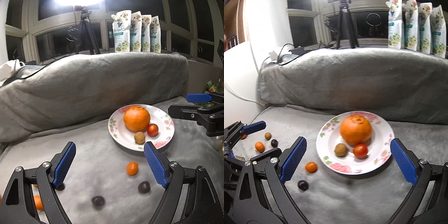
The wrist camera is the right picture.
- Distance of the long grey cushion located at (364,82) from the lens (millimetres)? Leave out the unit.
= 247
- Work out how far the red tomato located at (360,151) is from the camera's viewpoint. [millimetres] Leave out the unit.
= 207
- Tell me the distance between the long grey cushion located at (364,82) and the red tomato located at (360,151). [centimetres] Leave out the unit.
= 15.5
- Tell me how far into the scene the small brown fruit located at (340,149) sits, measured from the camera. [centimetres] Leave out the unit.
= 22.0
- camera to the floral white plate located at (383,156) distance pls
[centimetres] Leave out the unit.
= 19.2
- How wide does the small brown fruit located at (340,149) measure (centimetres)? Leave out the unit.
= 2.8
